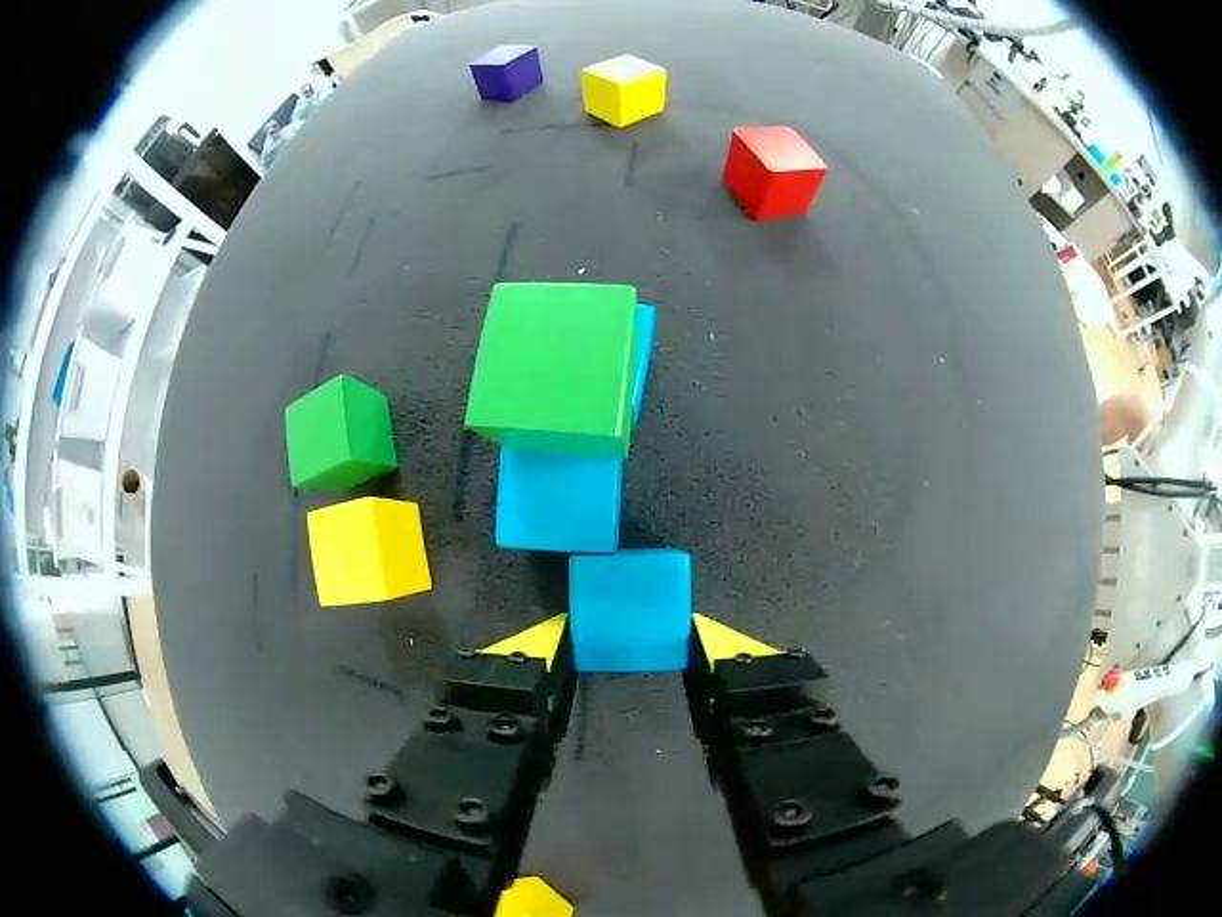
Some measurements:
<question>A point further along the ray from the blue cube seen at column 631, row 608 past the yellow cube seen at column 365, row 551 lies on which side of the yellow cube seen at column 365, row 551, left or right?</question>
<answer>Left</answer>
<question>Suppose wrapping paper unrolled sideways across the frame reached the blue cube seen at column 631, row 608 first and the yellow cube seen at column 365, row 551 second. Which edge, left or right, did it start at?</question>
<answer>Right</answer>
